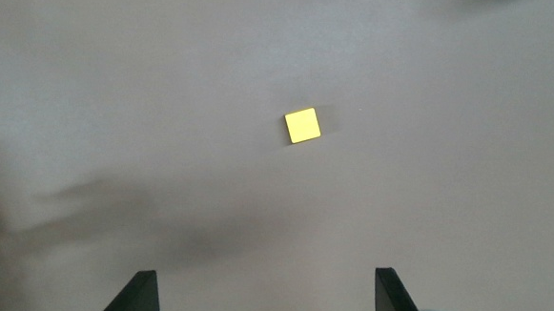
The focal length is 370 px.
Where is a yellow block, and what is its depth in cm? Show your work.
Pixel: (302, 123)
Opposite edges: (299, 110), (306, 139)
Apparent size = √((306 − 299)² + (139 − 110)²) = 30 px
Physical size ≈ 5.0 cm
Depth = focal length × physical size ÷ apparent size = 370 × 5.0 ÷ 30 = 61.7 cm
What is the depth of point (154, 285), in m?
0.169
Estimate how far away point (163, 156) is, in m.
0.664
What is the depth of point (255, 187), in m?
0.678
